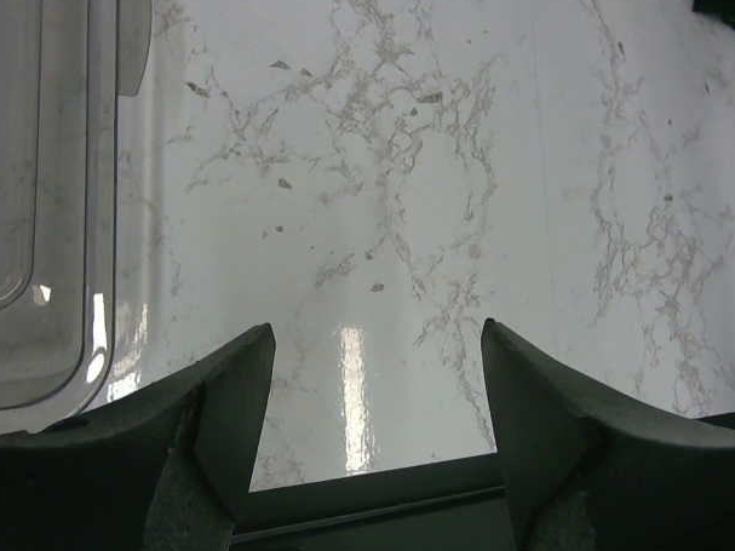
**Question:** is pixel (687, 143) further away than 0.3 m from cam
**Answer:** Yes.

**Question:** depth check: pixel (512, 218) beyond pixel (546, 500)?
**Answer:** Yes.

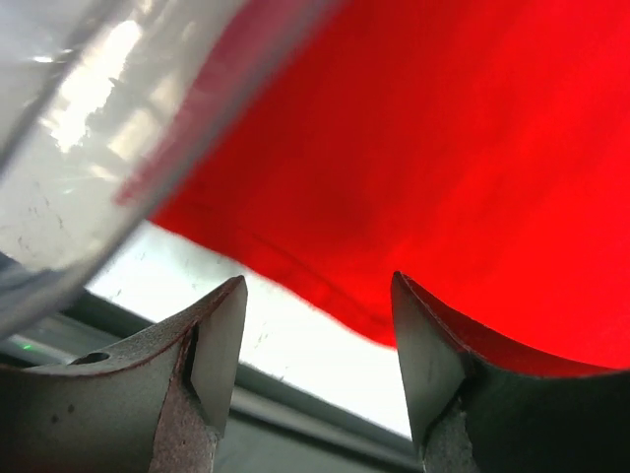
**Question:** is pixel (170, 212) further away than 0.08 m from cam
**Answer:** Yes.

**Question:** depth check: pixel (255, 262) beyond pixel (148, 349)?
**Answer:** Yes.

